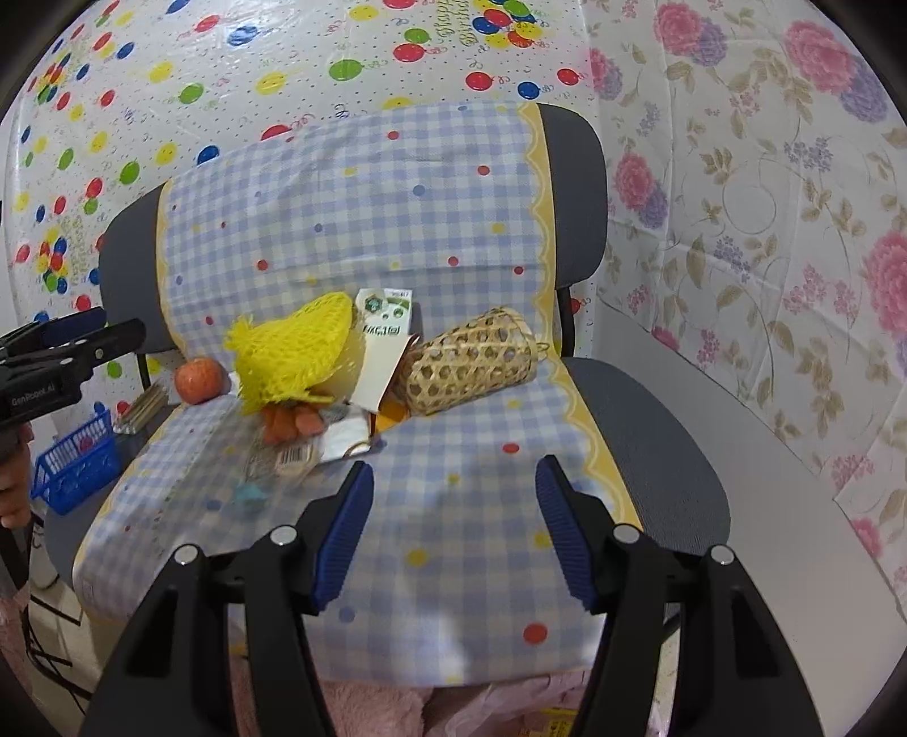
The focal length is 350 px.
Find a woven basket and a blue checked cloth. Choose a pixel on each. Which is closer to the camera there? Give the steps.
Woven basket: at (489, 354), depth ≈ 34.7 cm
Blue checked cloth: at (454, 592), depth ≈ 19.8 cm
Comparison: 19.8 < 34.7
Closer to the camera: blue checked cloth
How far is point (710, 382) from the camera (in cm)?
44.8
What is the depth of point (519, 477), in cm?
27.8
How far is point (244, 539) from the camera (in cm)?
22.2
